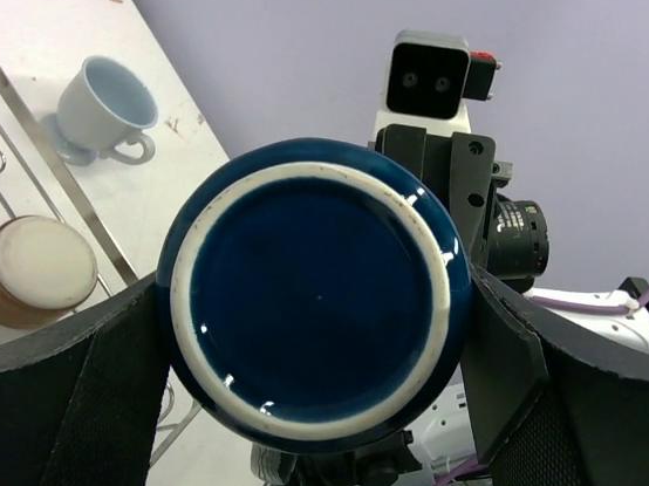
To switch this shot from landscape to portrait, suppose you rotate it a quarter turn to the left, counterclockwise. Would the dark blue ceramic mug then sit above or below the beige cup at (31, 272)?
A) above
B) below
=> A
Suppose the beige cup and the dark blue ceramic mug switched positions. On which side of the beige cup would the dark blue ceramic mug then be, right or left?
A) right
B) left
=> B
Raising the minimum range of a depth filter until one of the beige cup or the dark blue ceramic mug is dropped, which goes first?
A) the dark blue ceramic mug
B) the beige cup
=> A
